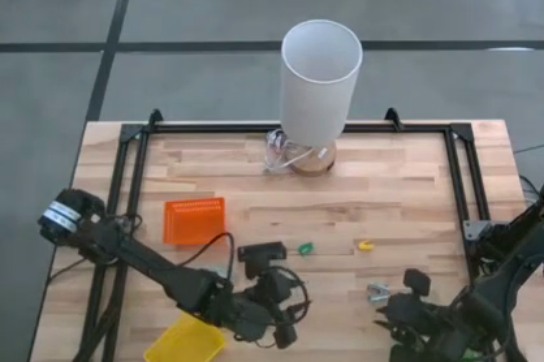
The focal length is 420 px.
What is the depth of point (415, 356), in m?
0.761
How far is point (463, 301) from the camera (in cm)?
65.5
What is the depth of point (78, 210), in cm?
68.3
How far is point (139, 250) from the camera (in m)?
0.676
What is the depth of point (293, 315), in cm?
77.1
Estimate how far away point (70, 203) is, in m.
0.677
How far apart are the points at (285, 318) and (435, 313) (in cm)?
26.8
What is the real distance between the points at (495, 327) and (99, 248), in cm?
62.5
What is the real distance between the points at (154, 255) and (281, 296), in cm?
22.9
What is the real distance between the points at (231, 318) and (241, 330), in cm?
2.5
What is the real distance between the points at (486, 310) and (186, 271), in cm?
48.6
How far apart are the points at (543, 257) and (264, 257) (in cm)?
47.7
